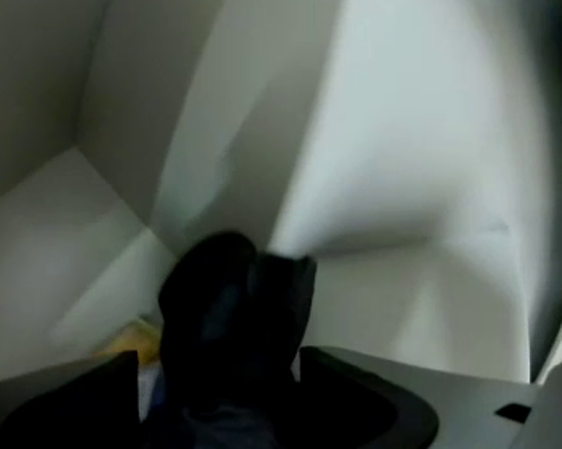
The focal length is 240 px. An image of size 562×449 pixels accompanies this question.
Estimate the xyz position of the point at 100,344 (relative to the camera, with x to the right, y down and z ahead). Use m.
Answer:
(-0.196, 0.139, 0.206)

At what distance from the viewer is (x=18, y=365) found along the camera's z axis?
0.439ft

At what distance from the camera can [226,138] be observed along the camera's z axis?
0.146 meters

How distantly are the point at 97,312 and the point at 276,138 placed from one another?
0.262 m

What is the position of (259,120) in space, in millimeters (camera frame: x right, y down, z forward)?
(-10, -58, 130)

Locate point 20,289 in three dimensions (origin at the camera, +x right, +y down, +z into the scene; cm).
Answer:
(-26.3, 6.8, 15.5)

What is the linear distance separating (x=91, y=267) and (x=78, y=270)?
0.015 metres

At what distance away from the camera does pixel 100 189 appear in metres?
0.236

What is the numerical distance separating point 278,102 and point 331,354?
4.51 inches

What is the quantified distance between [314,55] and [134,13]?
0.367ft

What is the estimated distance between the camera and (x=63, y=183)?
205 mm

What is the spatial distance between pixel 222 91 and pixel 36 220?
243mm

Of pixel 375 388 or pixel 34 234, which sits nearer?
pixel 375 388

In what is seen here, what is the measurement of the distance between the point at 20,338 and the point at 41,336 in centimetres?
2.3

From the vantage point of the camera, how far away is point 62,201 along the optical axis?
20.2 cm

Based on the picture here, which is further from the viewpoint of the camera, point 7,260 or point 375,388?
point 7,260

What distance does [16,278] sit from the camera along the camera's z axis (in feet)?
0.505

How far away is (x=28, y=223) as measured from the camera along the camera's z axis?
171 millimetres

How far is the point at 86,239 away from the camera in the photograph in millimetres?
218

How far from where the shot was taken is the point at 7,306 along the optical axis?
14.0 cm
